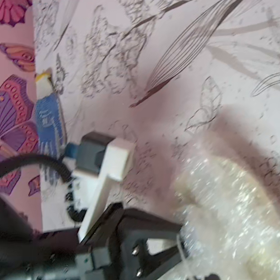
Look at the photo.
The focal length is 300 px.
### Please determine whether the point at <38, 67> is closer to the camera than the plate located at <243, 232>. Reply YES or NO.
NO

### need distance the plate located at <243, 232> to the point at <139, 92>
0.232 m

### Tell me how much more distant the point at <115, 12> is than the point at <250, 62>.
0.195 m

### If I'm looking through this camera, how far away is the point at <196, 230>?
0.277 m

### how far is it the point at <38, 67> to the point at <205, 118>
0.545 m

